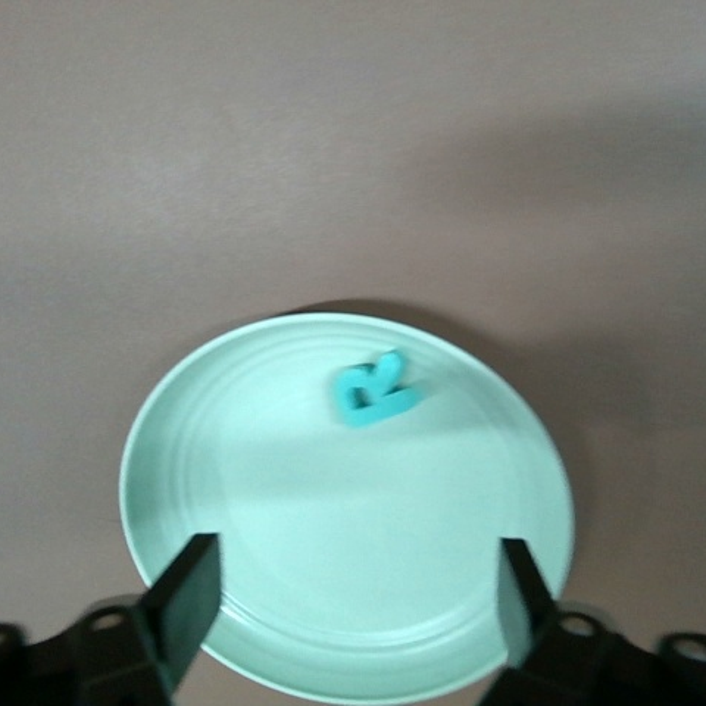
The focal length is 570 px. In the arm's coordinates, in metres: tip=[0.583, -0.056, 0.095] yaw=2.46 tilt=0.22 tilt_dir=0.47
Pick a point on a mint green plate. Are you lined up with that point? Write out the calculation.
Mint green plate: at (359, 533)
Spot straight below the gripper: (392, 435)
Gap right in the picture ≈ -0.018 m
Gap up in the picture ≈ -0.053 m
Picture right, in the arm's axes = (cos(yaw), sin(yaw)) = (cos(2.46), sin(2.46)) = (-0.777, 0.630)
Picture up, in the arm's axes = (-sin(yaw), cos(yaw)) = (-0.630, -0.777)
Move = gap right * picture right + gap up * picture up = -0.018 * (-0.777, 0.630) + (-0.053) * (-0.630, -0.777) = (0.047, 0.030) m
Target = tip + move = (0.583, -0.056) + (0.047, 0.030) = (0.630, -0.026) m
Distance to move = sqrt(0.047^2 + 0.030^2) = 0.056 m
Lined up (within 0.02 m)? 0.056 >= 0.02, so no
